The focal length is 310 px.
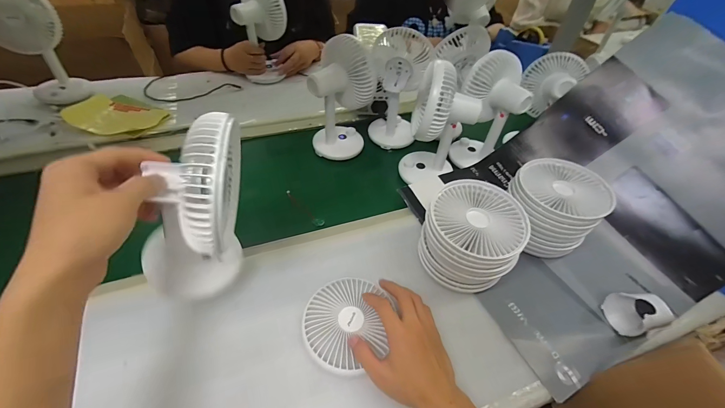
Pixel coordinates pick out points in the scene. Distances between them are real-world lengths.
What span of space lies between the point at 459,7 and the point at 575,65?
1.452 feet

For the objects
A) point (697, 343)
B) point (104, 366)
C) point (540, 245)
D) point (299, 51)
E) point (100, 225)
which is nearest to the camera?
point (100, 225)

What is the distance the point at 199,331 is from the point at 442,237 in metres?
0.334

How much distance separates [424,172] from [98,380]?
1.882ft

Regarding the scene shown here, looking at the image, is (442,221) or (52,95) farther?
(52,95)

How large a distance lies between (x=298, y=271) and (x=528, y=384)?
344 millimetres

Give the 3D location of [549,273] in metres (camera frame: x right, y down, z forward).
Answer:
(0.297, 0.110, 0.496)

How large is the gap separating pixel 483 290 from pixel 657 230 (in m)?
0.311

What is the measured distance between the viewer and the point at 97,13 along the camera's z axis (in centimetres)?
126.7

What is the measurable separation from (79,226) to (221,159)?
0.104 m

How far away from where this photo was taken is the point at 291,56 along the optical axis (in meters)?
0.884

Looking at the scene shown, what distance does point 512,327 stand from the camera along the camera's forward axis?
43.4 centimetres

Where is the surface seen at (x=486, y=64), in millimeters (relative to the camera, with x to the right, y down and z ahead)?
(224, -251, 563)

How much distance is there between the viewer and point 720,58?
479mm

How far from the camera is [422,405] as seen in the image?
13.14 inches

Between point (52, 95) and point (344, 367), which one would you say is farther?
point (52, 95)

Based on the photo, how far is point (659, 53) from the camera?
1.874 feet

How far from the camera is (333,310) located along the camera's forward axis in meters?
0.427

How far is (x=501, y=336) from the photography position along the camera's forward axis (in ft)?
1.396

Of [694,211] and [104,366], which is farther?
[694,211]

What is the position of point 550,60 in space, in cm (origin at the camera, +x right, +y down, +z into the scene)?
(39.6, -30.1, 65.8)

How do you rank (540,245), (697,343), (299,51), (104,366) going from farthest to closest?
(299,51)
(540,245)
(104,366)
(697,343)

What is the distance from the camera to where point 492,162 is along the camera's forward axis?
25.99 inches
